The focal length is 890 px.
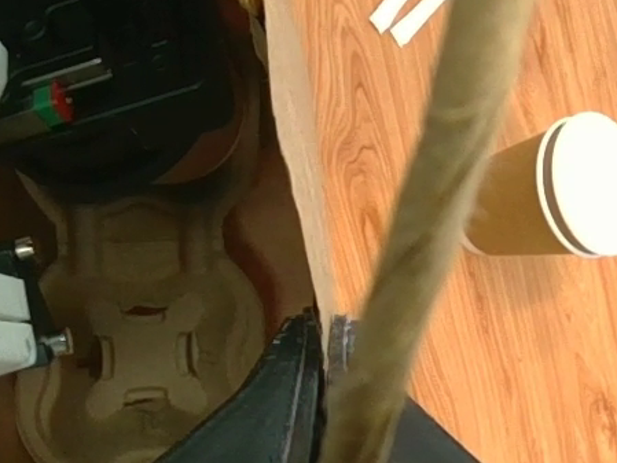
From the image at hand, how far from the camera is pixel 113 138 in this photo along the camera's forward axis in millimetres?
195

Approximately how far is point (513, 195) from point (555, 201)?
37 millimetres

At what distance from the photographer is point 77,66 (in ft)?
0.59

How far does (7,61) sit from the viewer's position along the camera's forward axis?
0.582ft

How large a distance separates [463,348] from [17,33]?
462 millimetres

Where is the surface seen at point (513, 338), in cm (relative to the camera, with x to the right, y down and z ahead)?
(14.5, 7.6, 62.4)

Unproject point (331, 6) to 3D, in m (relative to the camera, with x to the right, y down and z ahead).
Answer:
(0.015, -0.144, 0.569)

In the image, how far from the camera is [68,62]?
0.18 metres

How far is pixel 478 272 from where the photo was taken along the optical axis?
2.016 ft

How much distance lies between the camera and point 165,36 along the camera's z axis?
0.19m

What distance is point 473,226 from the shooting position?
0.59 meters

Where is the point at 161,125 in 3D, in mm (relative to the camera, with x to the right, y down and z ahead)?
(-31, -22, 189)

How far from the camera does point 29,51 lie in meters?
0.18

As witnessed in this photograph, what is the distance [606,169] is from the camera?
1.782 ft

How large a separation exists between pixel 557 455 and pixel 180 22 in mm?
533
